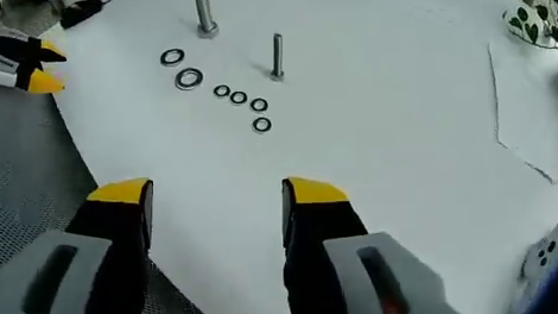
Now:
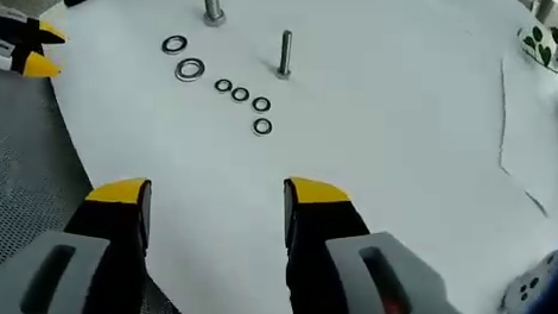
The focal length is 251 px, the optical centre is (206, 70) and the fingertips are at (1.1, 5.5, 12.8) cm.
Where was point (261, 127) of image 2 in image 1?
[260, 126]
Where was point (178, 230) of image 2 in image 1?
[180, 232]
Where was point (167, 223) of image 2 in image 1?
[169, 225]
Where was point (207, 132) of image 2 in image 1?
[209, 134]
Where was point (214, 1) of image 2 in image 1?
[206, 14]
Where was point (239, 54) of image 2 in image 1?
[233, 61]
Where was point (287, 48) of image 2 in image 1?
[279, 51]
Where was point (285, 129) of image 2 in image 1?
[283, 126]
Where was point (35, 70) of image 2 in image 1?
[39, 86]
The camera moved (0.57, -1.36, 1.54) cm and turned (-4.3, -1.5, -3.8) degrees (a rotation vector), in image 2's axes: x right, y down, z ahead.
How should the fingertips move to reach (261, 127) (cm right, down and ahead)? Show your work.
In image 1: (260, 126)
Lens distortion: small
Without the rotation = (260, 126) rotated by (4.3, 1.5, 3.8) degrees = (263, 110)
Disparity in y = 110 − 127 = -17 px
Pixels from centre = 110 − 70 = 40 px
Depth = (focal length × move down − pixels from centre × move ahead) ÷ disparity = (251 × (-1.36) − 40 × 1.54) ÷ (-17) = (-341.36 − 61.6) ÷ (-17) = -402.96 ÷ (-17) = 23.7 cm
Right of the camera ≈ 5.3 cm
Down from the camera ≈ 5.6 cm
From the fingertips = (right, down, depth) − fingertips = (5.3, 5.6, 23.7) − (1.1, 5.5, 12.8) = (4.2, 0.1, 10.9) cm
Between the fingers? no
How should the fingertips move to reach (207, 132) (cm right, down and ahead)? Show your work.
In image 1: (209, 134)
Lens distortion: small
Without the rotation = (209, 134) rotated by (4.3, 1.5, 3.8) degrees = (212, 115)
Disparity in y = 115 − 132 = -17 px
Pixels from centre = 115 − 70 = 45 px
Depth = (focal length × move down − pixels from centre × move ahead) ÷ disparity = (251 × (-1.36) − 45 × 1.54) ÷ (-17) = (-341.36 − 69.3) ÷ (-17) = -410.66 ÷ (-17) = 24.2 cm
Right of the camera ≈ 0.0 cm
Down from the camera ≈ 6.1 cm
From the fingertips = (right, down, depth) − fingertips = (0.0, 6.1, 24.2) − (1.1, 5.5, 12.8) = (-1.1, 0.6, 11.4) cm
Between the fingers? no
